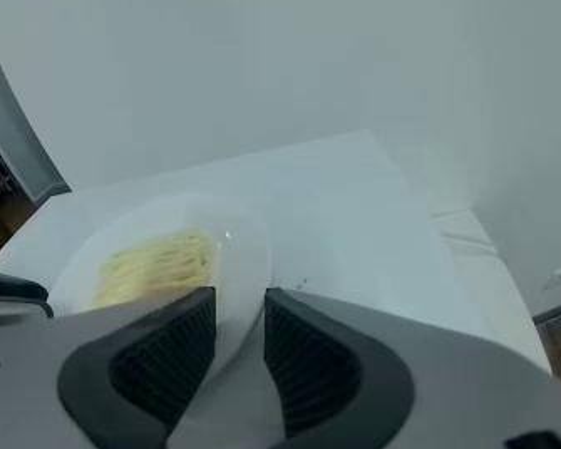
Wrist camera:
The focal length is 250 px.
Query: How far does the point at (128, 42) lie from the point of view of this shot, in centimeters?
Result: 26.1 centimeters
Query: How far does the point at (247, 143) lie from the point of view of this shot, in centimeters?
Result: 37.2 centimeters
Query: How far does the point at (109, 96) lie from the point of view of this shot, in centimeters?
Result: 32.1 centimeters
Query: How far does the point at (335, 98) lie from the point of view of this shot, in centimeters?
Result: 31.8 centimeters
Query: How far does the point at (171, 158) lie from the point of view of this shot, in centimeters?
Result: 40.1 centimeters
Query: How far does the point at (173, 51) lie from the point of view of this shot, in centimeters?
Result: 27.3 centimeters
